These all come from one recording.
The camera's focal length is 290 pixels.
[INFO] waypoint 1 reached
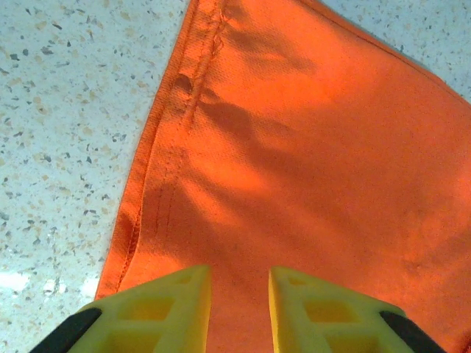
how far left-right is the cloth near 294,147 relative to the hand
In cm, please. right by 3cm
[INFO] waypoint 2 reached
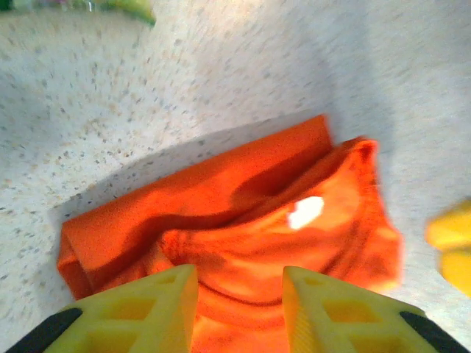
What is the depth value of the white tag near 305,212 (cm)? 18cm
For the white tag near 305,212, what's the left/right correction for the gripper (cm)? right by 4cm
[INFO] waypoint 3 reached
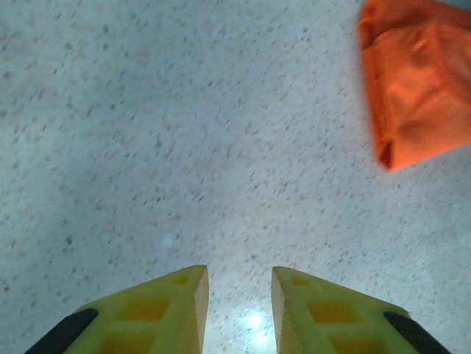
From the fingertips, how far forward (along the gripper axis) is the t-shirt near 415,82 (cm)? 22cm
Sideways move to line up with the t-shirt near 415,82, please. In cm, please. right by 17cm
